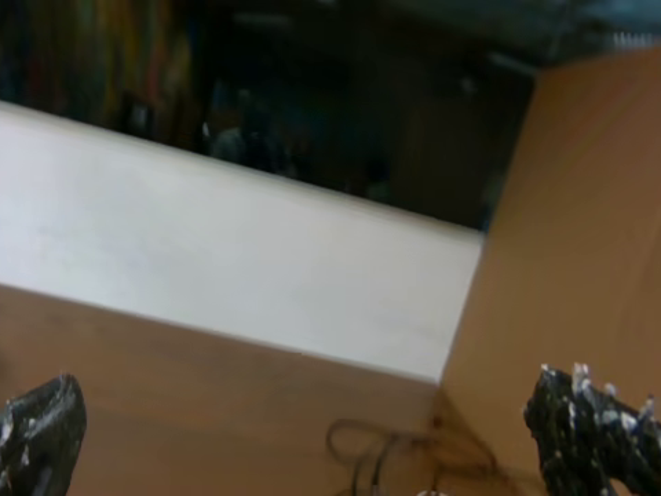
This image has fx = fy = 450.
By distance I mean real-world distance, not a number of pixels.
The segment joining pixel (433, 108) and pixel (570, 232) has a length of 400 mm.
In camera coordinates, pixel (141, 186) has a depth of 930 mm.
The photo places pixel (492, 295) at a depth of 1016 mm.
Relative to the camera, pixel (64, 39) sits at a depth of 879 mm.
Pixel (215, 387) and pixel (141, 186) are 452 mm apart.
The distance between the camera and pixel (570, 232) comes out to 835 mm.
